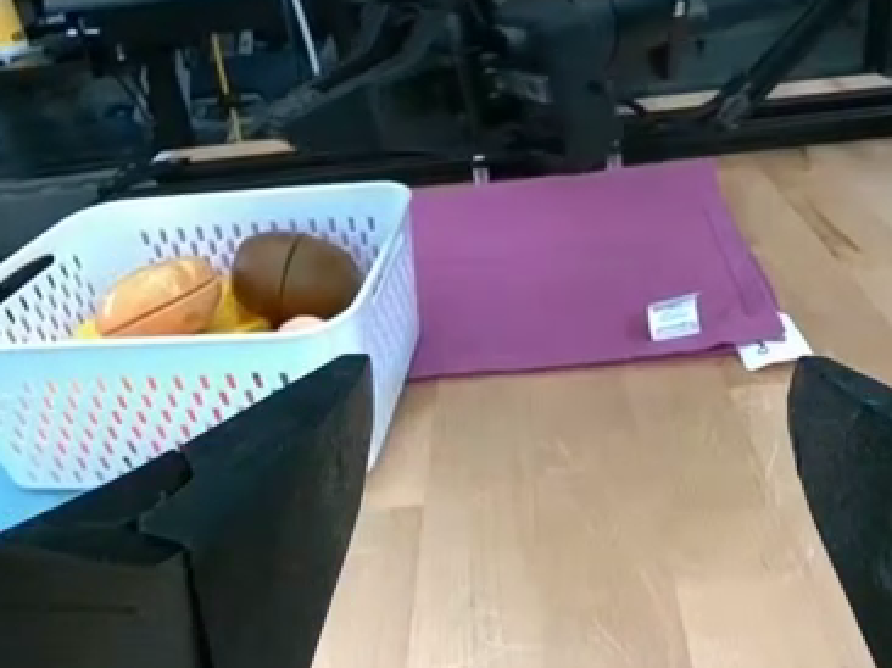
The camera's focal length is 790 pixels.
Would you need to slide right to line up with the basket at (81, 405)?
no
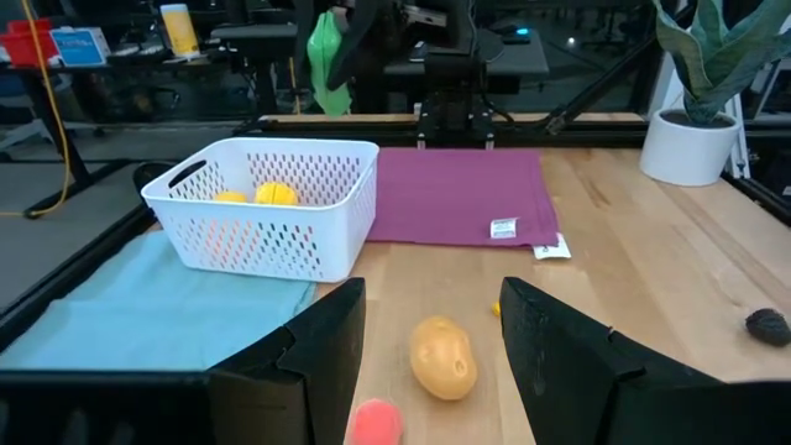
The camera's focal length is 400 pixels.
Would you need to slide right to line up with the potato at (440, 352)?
yes
